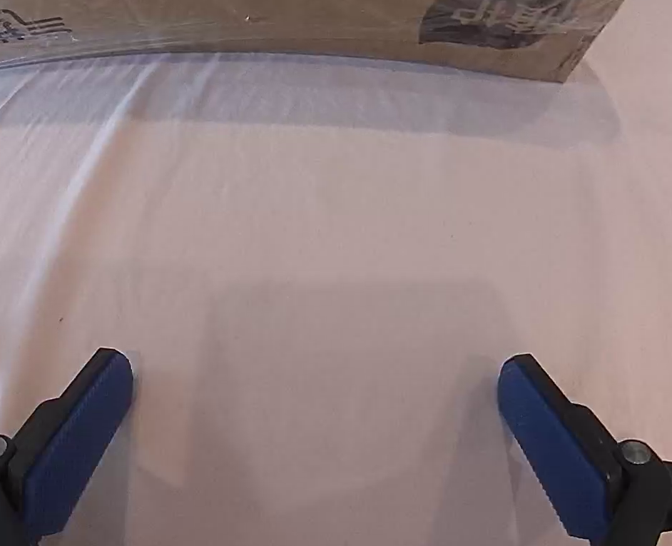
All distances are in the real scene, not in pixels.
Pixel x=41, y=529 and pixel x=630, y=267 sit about 18.6 cm from each other.
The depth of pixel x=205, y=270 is 13.6 cm.
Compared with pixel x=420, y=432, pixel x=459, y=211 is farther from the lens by 2.8 cm.
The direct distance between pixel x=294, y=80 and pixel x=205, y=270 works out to 8.9 cm.
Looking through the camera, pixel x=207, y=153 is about 15.4 cm away.
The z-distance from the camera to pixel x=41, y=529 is 5.7 cm.
